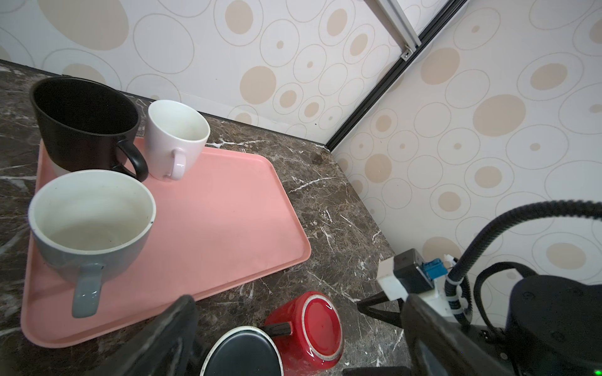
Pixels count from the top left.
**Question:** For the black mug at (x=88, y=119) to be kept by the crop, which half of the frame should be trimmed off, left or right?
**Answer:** right

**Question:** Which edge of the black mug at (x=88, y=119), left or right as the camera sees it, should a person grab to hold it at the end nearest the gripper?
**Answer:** right

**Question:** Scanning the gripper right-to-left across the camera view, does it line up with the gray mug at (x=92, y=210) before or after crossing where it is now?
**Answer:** after

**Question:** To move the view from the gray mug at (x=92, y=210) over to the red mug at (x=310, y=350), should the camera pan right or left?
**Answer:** right

